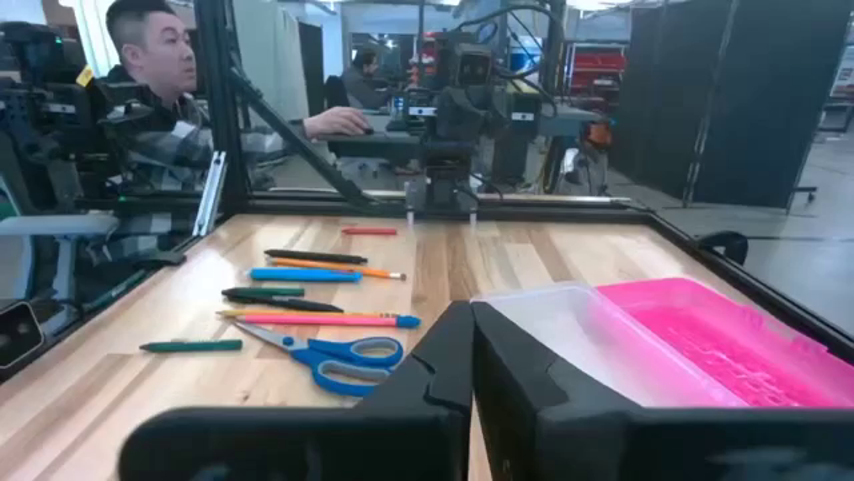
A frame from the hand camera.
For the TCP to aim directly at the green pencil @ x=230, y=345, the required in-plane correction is 19.1 centimetres to the left and 17.0 centimetres down.
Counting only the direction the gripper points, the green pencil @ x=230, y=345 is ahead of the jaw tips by 24.0 centimetres.
